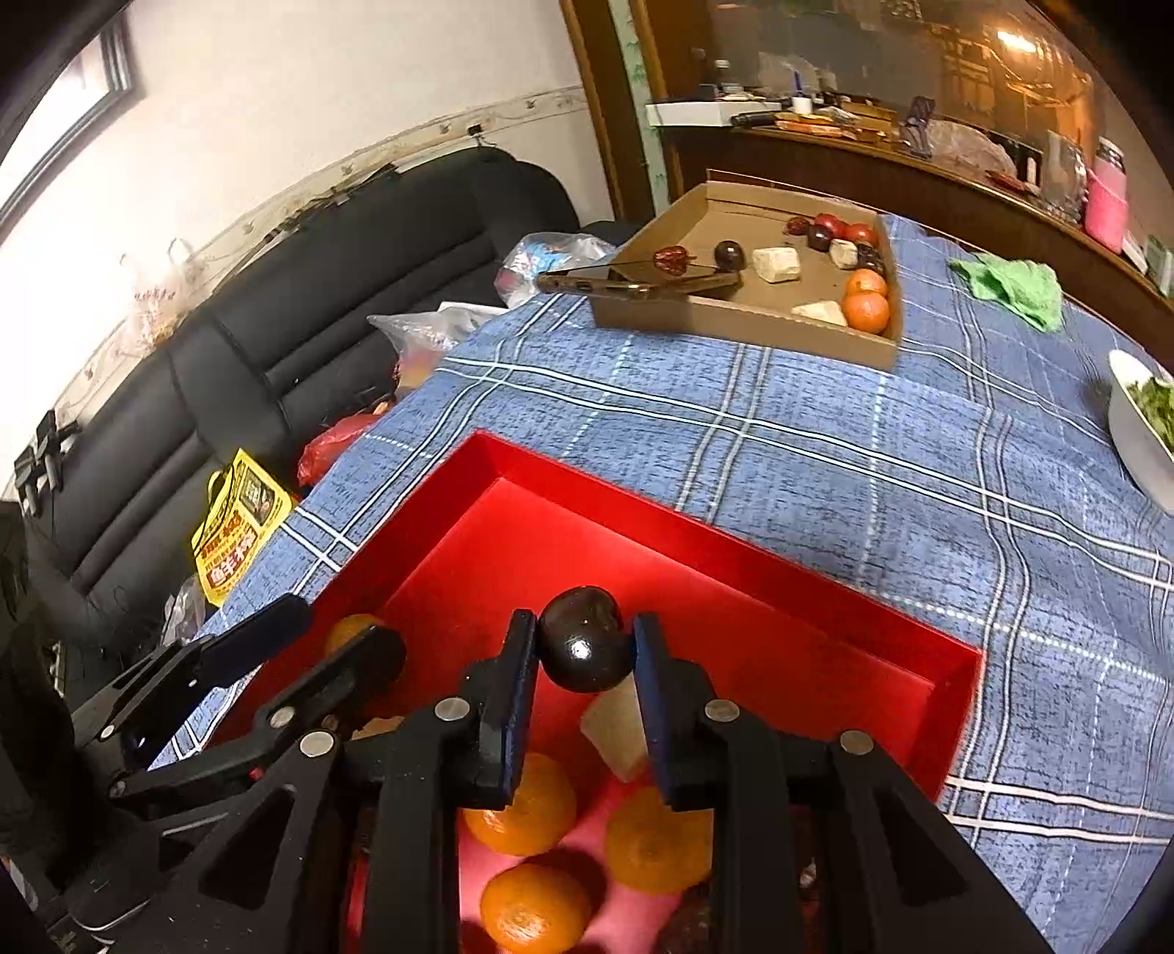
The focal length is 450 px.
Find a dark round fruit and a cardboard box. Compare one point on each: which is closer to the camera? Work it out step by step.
Dark round fruit: pixel (585, 647), depth ≈ 10.7 cm
Cardboard box: pixel (752, 312), depth ≈ 22.8 cm
Depths: 10.7 < 22.8
Answer: dark round fruit
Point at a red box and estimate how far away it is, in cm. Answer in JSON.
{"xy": [503, 528], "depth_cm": 21.2}
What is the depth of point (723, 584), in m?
0.17
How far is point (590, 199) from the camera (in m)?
1.23
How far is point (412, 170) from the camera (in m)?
0.83
